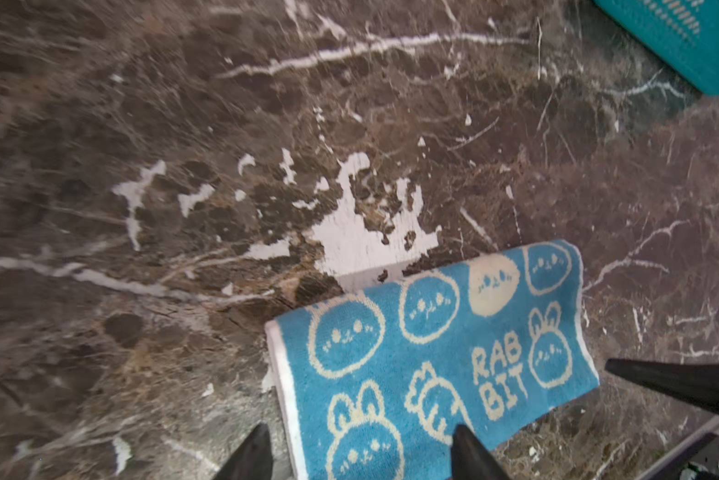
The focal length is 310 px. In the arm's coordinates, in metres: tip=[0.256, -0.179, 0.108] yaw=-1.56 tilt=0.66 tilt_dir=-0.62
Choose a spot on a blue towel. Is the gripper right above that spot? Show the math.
Blue towel: pixel (430, 363)
Going straight down, the gripper lands at: (293, 375)
Error right in the picture ~ 0.098 m
Error up in the picture ~ -0.007 m, after correcting for the viewing angle (in raw pixels, the point is above the landing spot)
Picture right, in the arm's axes = (cos(yaw), sin(yaw)) = (cos(-1.56), sin(-1.56)) = (0.011, -1.000)
Picture up, in the arm's axes = (-sin(yaw), cos(yaw)) = (1.000, 0.011)
Move = error right * picture right + error up * picture up = 0.098 * (0.011, -1.000) + (-0.007) * (1.000, 0.011) = (-0.006, -0.098) m
Target = tip + move = (0.256, -0.179) + (-0.006, -0.098) = (0.250, -0.277) m
Length of the move = sqrt((-0.006)**2 + (-0.098)**2) = 0.098 m
Lined up (within 0.02 m)? 0.098 >= 0.02, so no
